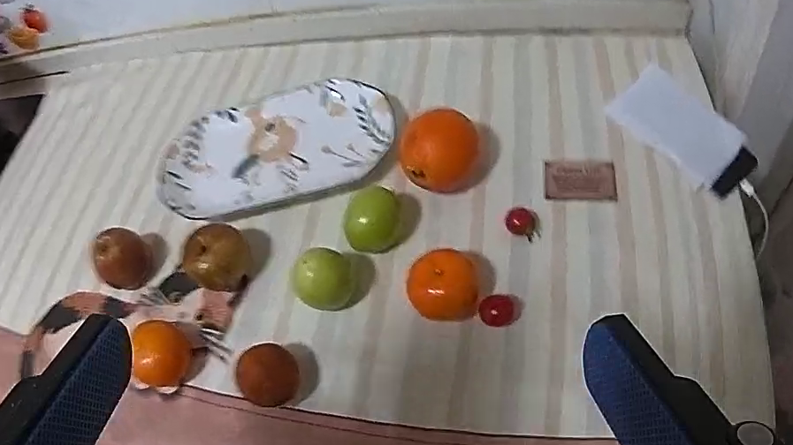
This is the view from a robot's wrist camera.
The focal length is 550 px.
Query: Tell me how far it is between the brown card at (564, 178) and the plate at (314, 139). Answer in cm. Number only.
Result: 27.9
Query: Which of these two is further from the camera: the plate, the brown card?
Result: plate
Query: I'd like the real length of the plate, please. Answer in cm. Number only.
Result: 28.2
